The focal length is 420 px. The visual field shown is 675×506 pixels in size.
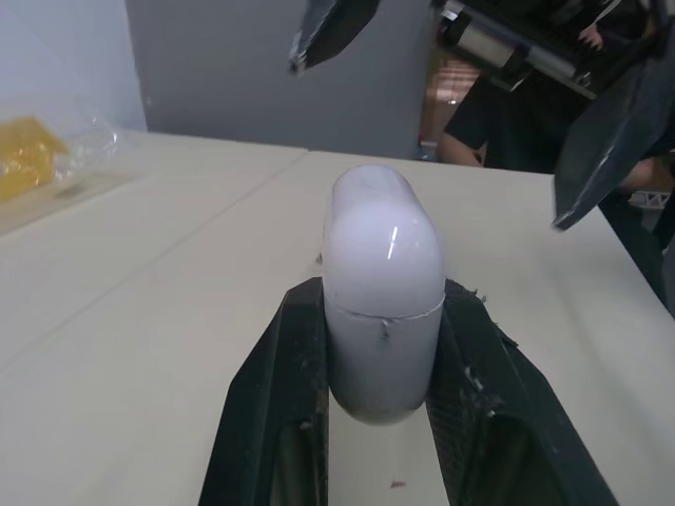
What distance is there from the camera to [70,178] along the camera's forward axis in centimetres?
48.8

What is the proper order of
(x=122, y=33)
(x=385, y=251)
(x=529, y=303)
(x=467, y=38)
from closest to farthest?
(x=385, y=251) < (x=467, y=38) < (x=529, y=303) < (x=122, y=33)

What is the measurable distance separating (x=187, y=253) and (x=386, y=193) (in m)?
0.31

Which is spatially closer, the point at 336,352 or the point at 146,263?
the point at 336,352

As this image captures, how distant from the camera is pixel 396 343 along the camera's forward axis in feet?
0.22

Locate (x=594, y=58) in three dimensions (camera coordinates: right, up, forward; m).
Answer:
(0.082, 0.063, 0.131)

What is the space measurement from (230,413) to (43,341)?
0.25 meters

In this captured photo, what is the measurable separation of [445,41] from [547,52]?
0.03 m

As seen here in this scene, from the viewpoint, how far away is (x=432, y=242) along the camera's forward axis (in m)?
0.07

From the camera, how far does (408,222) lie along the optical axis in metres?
0.07

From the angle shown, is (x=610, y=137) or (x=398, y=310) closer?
(x=398, y=310)

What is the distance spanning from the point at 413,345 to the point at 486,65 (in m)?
0.11

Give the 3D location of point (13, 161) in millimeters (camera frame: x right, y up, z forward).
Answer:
(-365, 103, 458)

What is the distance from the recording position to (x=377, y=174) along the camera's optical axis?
8.0 centimetres

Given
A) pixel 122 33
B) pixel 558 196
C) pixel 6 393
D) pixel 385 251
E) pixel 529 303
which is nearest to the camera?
pixel 385 251

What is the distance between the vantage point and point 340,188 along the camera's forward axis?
0.08 m

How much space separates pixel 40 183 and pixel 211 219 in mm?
235

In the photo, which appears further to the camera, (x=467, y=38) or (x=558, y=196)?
(x=467, y=38)

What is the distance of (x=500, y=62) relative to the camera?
0.448 ft

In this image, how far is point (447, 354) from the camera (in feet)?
0.22

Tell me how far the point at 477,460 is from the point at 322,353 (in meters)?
0.03

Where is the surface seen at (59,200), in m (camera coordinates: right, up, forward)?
(-0.304, 0.057, 0.446)

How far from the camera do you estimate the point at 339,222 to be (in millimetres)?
69
